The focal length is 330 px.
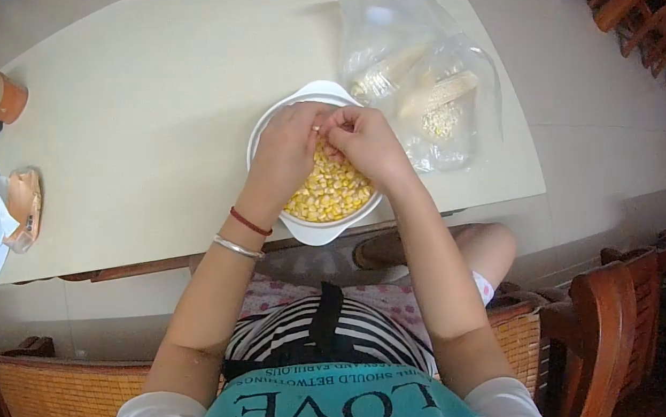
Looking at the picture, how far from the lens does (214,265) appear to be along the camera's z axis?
0.33 m

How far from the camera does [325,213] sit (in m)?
0.40

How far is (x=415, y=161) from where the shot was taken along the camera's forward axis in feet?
1.51

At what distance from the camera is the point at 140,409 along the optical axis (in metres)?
0.20

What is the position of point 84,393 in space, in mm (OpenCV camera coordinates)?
(-577, 444, 519)

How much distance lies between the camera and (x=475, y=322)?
343 millimetres

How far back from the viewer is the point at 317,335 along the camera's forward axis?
0.34 meters

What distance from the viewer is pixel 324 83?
15.44 inches

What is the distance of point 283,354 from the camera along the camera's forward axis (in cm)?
34.2

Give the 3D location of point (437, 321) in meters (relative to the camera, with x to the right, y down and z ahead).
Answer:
(0.125, 0.125, 0.350)

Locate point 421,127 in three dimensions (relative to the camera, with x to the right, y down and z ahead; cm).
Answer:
(14.2, -12.5, 49.0)

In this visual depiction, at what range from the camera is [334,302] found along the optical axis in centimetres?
41.2
